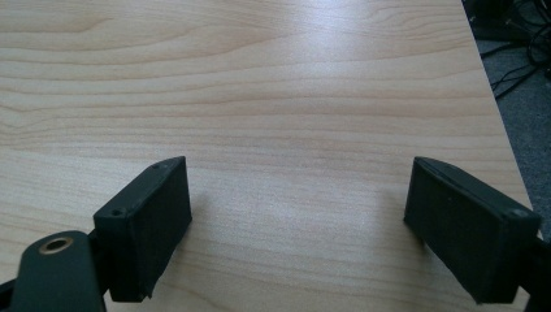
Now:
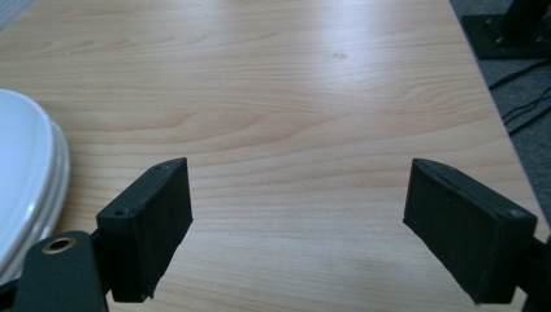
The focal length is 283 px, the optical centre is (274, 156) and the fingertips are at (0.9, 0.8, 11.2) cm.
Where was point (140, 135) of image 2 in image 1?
[32, 39]
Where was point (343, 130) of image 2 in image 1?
[294, 49]
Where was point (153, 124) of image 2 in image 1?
[52, 27]
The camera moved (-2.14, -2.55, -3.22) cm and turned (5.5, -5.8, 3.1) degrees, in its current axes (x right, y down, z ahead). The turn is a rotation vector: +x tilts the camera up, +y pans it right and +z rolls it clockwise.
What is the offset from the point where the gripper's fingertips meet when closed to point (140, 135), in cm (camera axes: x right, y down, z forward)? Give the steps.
Same point in image 1: (32, 39)
Lens distortion: small
With the camera's turn undone = (32, 39) rotated by (-5.5, 5.8, -3.1) degrees = (79, 88)
Shift in x = 79 − 140 = -61 px
Pixels from centre = 79 − 274 = -195 px
Depth = (focal length × move right − pixels from centre × move ahead) ÷ shift = (283 × (-2.14) − (-195) × (-3.22)) ÷ (-61) = (-605.62 − 627.9) ÷ (-61) = -1233.52 ÷ (-61) = 20.2 cm
Right of the camera = (x − centre x) × depth ÷ focal length = (140 − 274) × 20.2 ÷ 283 = -9.6 cm
Down from the camera = (y − centre y) × depth ÷ focal length = (135 − 156) × 20.2 ÷ 283 = -1.5 cm
From the fingertips = (right, down, depth) − fingertips = (-9.6, -1.5, 20.2) − (0.9, 0.8, 11.2) = (-10.5, -2.3, 9.0) cm
Between the fingers? no
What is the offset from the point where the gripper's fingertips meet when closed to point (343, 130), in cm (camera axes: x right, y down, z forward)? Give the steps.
Same point in image 1: (294, 49)
Lens distortion: small
With the camera's turn undone = (294, 49) rotated by (-5.5, 5.8, -3.1) degrees = (317, 76)
Shift in y = 76 − 130 = -54 px
Pixels from centre = 76 − 156 = -80 px
Depth = (focal length × move down − pixels from centre × move ahead) ÷ shift = (283 × (-2.55) − (-80) × (-3.22)) ÷ (-54) = (-721.65 − 257.6) ÷ (-54) = -979.25 ÷ (-54) = 18.1 cm
Right of the camera = (x − centre x) × depth ÷ focal length = (343 − 274) × 18.1 ÷ 283 = 4.4 cm
Down from the camera = (y − centre y) × depth ÷ focal length = (130 − 156) × 18.1 ÷ 283 = -1.7 cm
From the fingertips = (right, down, depth) − fingertips = (4.4, -1.7, 18.1) − (0.9, 0.8, 11.2) = (3.5, -2.5, 6.9) cm
Between the fingers? no
